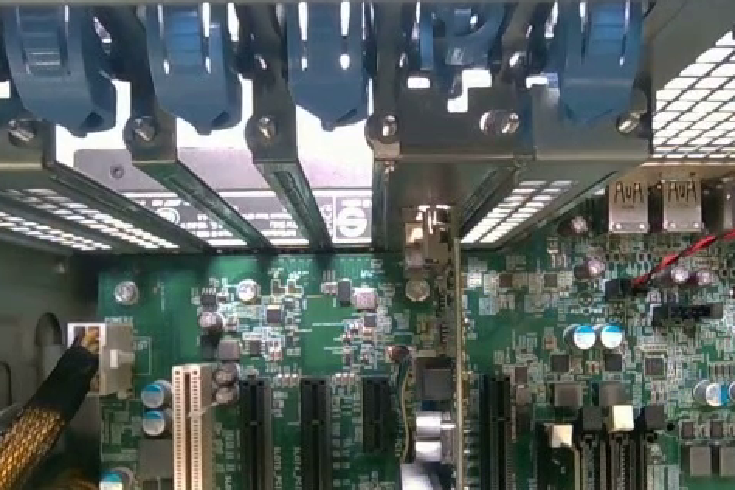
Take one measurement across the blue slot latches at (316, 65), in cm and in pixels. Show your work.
True size ~ 1.1 cm
Endpoints: (288, 67), (362, 64)
Size in the image = sqrt((362 - 288)**2 + (67 - 64)**2) = 74 px
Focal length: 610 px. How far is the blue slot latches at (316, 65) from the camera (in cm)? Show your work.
Distance = focal length * true size / size in the image = 610 * 1.1 / 74 = 9.1 cm
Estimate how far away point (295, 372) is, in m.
0.210
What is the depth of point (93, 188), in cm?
12.0
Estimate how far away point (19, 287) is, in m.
0.176
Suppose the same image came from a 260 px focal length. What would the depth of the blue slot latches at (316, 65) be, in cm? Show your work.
Distance = focal length * true size / size in the image = 260 * 1.1 / 74 = 3.9 cm
